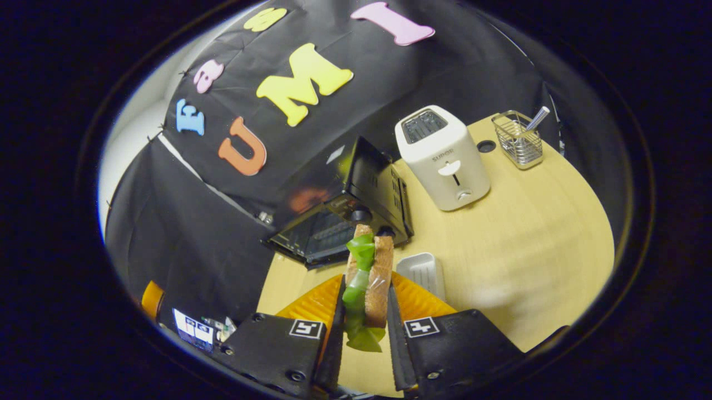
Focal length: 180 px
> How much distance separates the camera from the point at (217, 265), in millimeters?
about 777 millimeters
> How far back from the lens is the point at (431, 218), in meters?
about 0.374 meters
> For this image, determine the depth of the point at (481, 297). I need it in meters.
about 0.192 meters
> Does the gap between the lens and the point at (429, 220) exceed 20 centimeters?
yes
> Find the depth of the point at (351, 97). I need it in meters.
about 0.522 meters
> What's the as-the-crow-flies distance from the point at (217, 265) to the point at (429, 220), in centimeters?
about 116.4 centimeters
